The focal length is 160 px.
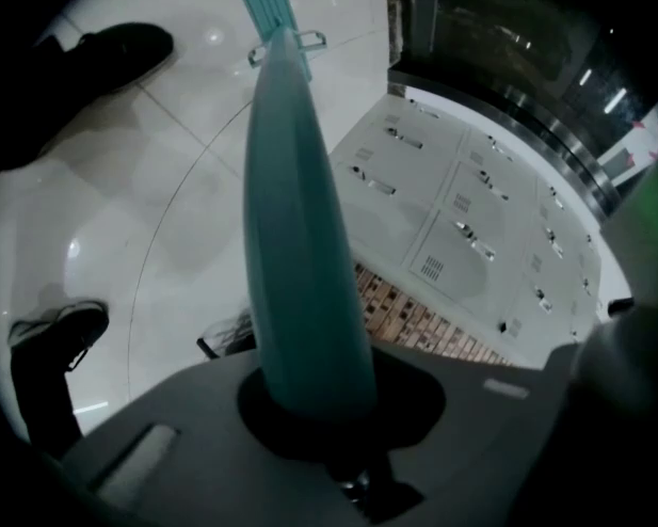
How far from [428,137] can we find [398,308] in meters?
0.886

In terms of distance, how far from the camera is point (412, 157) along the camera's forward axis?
21.12 inches

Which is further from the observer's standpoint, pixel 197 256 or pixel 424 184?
pixel 424 184

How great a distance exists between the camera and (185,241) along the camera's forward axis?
0.327m

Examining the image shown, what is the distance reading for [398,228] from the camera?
513 millimetres

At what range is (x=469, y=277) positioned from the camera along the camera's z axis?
43.8cm

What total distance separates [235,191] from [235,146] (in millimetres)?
119

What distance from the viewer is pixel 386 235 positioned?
51.8cm

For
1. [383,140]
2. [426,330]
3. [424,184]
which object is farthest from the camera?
[426,330]

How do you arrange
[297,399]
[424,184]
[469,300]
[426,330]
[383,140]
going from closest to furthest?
1. [297,399]
2. [469,300]
3. [424,184]
4. [383,140]
5. [426,330]

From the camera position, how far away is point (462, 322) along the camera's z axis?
0.534 metres

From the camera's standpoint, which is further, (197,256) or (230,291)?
(230,291)

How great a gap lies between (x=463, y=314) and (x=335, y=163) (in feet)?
2.423

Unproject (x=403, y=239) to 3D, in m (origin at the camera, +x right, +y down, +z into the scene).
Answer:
(0.249, -0.080, 0.504)

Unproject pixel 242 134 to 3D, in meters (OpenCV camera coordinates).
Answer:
(-0.210, -0.309, 0.299)

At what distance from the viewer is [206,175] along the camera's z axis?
29.1 centimetres

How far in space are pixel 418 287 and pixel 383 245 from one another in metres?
0.182

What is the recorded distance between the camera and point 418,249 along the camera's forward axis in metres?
0.490

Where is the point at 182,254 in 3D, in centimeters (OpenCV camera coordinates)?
(-38.1, -2.3, 33.8)

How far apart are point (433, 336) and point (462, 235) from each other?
63.2 cm

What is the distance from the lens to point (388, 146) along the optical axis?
1.847 ft

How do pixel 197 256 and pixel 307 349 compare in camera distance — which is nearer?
pixel 307 349

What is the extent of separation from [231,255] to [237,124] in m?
0.388
